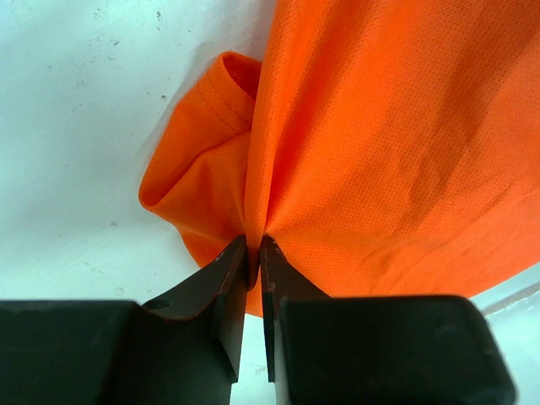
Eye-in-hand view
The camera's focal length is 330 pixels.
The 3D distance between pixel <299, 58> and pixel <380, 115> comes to 2 in.
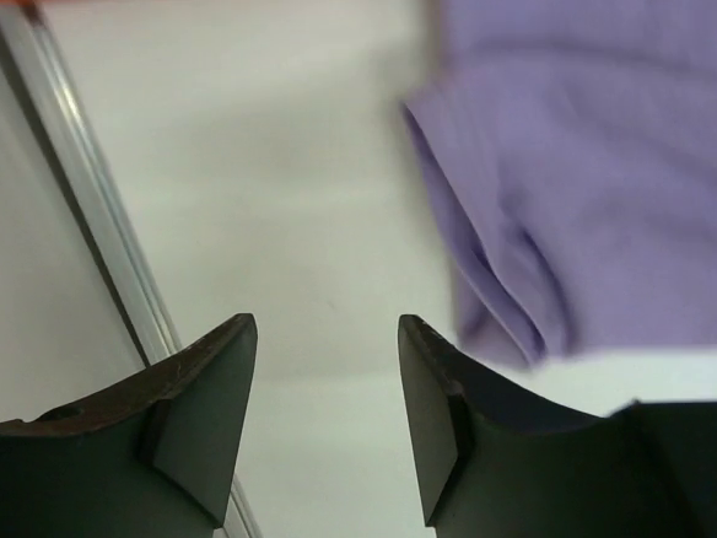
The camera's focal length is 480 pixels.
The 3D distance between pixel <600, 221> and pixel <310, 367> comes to 6 in.
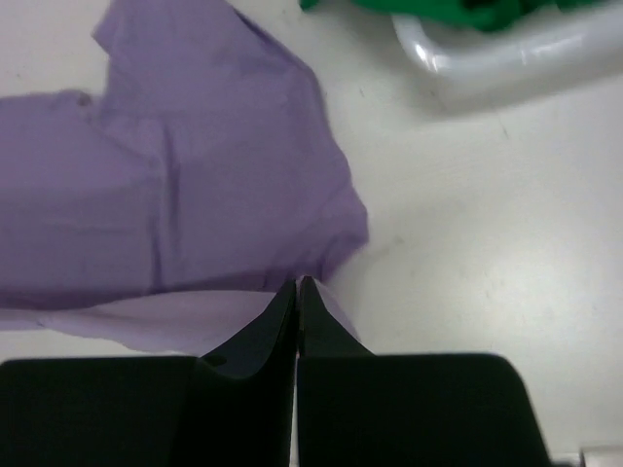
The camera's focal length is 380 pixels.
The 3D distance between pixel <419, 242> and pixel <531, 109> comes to 6 in.
